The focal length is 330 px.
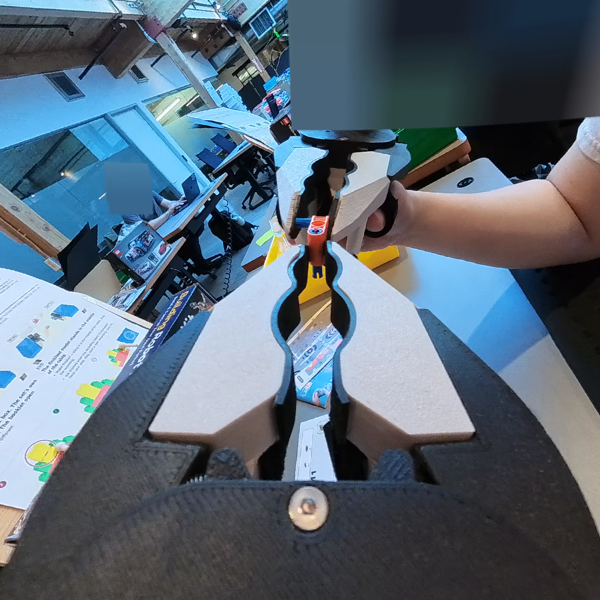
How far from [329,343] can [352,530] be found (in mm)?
539

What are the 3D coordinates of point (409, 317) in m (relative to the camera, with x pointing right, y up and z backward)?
(0.031, -0.004, -0.091)

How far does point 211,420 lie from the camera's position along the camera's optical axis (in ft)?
0.23

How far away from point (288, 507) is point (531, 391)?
1.244 feet

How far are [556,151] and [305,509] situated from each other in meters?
1.35

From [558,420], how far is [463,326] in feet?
0.51

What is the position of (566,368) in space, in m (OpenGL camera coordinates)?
(0.276, -0.069, -0.330)

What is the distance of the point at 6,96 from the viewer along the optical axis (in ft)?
14.33

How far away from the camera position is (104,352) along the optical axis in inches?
21.02

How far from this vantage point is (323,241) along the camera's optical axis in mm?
141

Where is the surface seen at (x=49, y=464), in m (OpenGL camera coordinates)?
(-0.281, -0.183, -0.411)

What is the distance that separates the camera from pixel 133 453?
66 millimetres

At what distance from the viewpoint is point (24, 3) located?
3.52 metres

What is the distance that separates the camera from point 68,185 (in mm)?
4730

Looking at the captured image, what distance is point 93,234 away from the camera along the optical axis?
183.3 cm

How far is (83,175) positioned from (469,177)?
5.78 meters

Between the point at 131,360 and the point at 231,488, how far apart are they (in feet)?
1.44

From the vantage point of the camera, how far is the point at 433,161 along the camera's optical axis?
0.79 m
